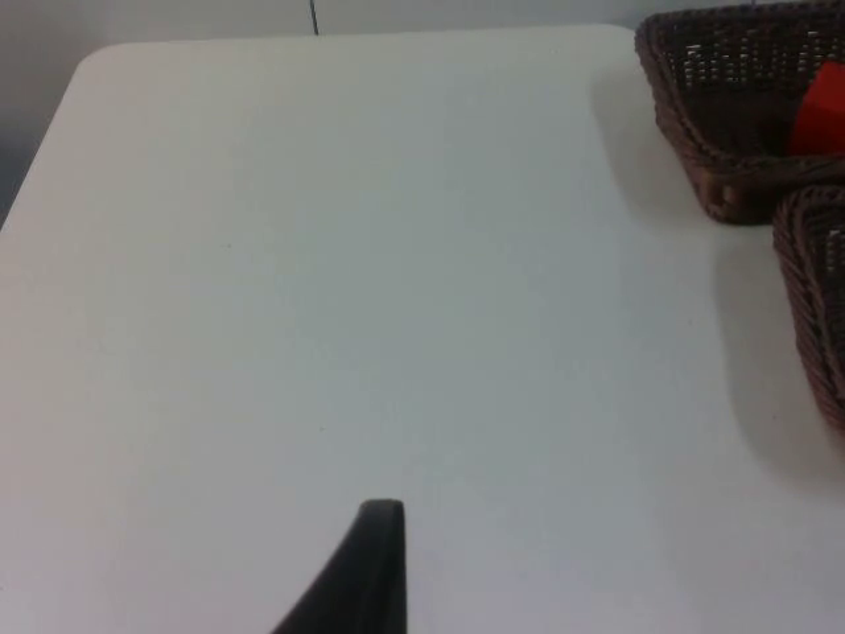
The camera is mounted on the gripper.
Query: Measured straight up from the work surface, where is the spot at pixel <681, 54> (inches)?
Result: 1.8 inches
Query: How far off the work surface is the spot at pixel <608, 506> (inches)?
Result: 0.0 inches
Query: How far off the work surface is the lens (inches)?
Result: 15.4 inches
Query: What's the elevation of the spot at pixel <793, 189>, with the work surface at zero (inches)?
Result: 2.1 inches
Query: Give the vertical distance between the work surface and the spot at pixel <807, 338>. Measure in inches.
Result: 2.3 inches
